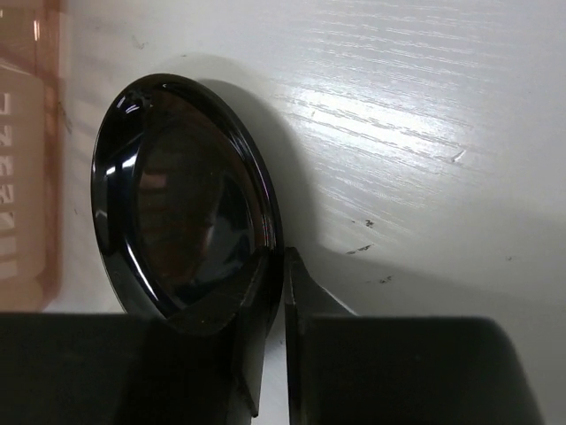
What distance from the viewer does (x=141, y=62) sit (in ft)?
0.643

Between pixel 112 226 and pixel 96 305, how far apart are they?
11.4 cm

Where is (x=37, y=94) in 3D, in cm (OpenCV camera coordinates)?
(-18.3, -8.3, 24.7)

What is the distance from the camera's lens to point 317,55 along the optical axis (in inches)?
5.07

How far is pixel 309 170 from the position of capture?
0.139 meters

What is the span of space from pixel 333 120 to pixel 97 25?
18.5 centimetres

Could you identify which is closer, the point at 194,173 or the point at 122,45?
the point at 194,173

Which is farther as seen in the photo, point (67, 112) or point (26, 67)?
point (67, 112)

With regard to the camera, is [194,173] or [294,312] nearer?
[294,312]

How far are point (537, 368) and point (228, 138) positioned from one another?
13.4cm

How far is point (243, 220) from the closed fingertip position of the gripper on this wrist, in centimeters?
2.2

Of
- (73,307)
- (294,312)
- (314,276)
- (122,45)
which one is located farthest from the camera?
(73,307)

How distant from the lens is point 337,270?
0.138 m

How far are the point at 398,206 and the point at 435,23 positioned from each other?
58 mm

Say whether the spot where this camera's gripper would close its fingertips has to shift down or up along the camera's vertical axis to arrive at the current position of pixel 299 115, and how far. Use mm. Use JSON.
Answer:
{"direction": "up", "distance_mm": 56}

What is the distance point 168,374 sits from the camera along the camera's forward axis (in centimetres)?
4.2

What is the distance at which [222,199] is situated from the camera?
164 mm

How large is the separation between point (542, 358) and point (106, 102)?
25.8cm

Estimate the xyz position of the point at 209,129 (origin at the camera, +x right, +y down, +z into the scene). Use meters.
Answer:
(-0.037, -0.036, 0.158)

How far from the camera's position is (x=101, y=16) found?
8.41 inches

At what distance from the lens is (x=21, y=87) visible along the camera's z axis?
23.8 cm

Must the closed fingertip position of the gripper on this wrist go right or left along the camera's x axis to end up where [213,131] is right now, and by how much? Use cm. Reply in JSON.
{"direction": "left", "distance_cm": 2.9}

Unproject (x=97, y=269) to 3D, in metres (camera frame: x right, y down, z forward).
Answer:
(-0.154, 0.047, 0.274)

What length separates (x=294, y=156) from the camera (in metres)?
0.142

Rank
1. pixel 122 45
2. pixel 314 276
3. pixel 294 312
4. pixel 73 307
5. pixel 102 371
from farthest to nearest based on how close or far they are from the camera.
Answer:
pixel 73 307 > pixel 122 45 > pixel 314 276 > pixel 294 312 > pixel 102 371

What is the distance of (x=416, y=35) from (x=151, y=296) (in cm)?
18.8

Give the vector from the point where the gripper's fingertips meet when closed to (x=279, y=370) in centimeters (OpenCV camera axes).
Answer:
(0.0, 5.9, 1.8)
